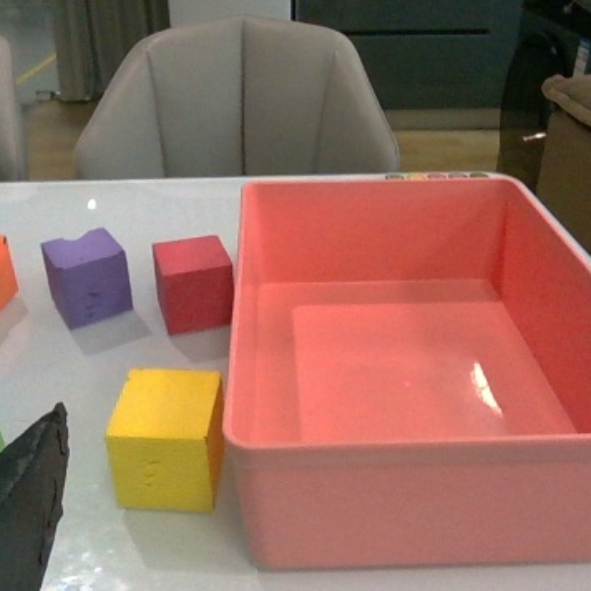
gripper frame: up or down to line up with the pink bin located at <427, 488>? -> down
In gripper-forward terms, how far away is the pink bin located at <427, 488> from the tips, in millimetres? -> 158 millimetres
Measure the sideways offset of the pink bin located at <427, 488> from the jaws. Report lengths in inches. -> right: 3.0 inches
